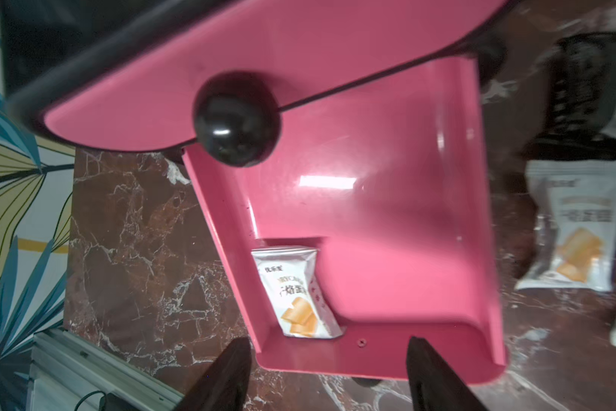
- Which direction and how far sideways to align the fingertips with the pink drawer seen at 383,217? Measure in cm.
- 3.7 cm to the right, more or less.
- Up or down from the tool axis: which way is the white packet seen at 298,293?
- It's down.
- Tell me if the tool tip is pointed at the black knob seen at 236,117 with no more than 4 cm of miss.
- no
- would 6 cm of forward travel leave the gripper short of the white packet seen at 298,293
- yes
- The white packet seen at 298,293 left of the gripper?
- yes
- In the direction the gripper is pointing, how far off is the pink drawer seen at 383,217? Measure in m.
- Something like 0.088 m.
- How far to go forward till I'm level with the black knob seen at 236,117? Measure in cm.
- Close to 2.2 cm.
